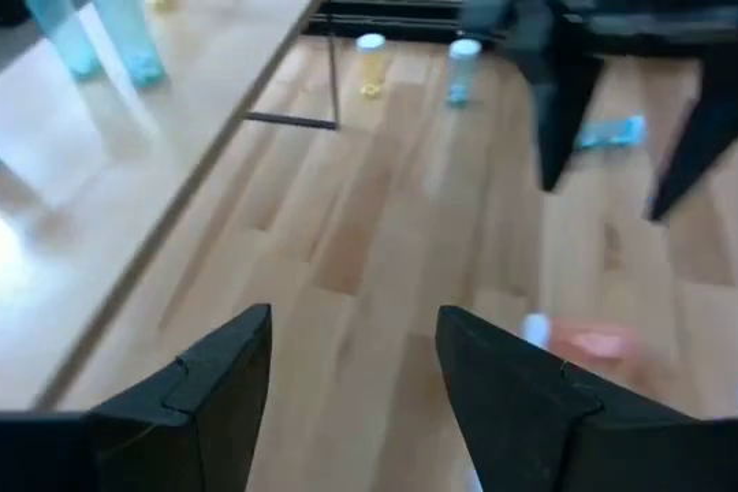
The lateral shift required before the jaws line up with the yellow bottle @ (369, 43) is 3.6 cm right.
The approach depth from the fingertips to the yellow bottle @ (369, 43) is about 39.9 cm.
The TCP, moving up or down in the tool frame to center on the yellow bottle @ (369, 43), needs to go 10.0 cm up.
